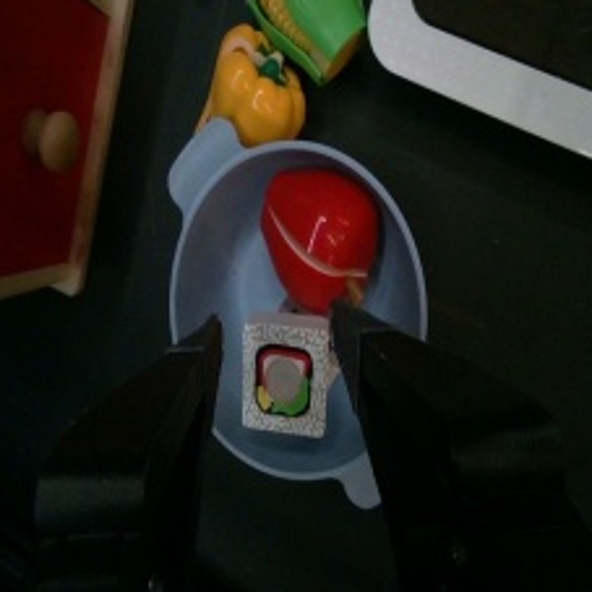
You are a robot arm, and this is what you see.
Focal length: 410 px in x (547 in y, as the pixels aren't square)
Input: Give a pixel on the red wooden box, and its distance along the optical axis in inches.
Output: (29,116), 8.6 in
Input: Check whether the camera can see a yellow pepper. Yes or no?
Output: Yes.
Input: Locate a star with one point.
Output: I'd need a view that shows the star, and this one doesn't.
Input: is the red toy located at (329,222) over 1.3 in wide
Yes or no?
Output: Yes.
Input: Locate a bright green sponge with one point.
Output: I don't see the bright green sponge anywhere in the frame.
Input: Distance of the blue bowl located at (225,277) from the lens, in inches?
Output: 9.4 in, roughly.
